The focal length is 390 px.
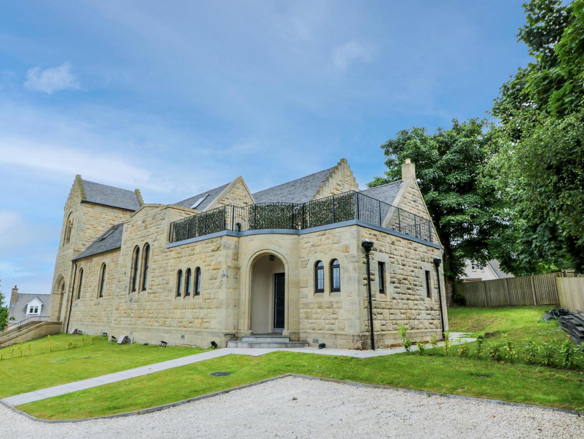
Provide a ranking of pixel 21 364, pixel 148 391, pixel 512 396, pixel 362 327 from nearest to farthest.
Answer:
pixel 512 396 < pixel 148 391 < pixel 362 327 < pixel 21 364

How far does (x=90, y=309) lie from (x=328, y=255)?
65.1ft

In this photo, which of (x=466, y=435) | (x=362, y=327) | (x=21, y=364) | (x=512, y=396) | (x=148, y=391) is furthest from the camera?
(x=21, y=364)

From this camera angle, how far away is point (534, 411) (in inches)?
240

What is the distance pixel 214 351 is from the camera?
1369 cm

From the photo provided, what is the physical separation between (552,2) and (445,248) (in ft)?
62.7

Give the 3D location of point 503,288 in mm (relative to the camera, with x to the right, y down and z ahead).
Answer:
(13873, 4538, 25859)

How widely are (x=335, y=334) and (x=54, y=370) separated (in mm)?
9501

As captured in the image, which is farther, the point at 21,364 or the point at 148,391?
the point at 21,364

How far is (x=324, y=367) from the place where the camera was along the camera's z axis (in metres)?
10.2

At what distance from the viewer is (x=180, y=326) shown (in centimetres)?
1677

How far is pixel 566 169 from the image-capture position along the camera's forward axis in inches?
399

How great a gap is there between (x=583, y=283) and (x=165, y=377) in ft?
57.9

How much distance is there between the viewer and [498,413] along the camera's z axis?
6188mm

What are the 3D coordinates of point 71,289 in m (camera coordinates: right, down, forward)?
(-16.63, 5.32, 29.80)

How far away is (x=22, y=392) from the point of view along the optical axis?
1016cm

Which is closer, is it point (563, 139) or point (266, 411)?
point (266, 411)

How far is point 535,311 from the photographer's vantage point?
21922 mm

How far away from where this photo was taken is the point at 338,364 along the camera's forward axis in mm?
10398

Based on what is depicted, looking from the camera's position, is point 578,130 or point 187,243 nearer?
point 578,130

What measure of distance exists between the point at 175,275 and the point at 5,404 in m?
8.96

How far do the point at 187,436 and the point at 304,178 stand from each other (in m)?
18.1

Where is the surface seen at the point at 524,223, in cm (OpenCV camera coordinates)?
(1028, 19, 1745)
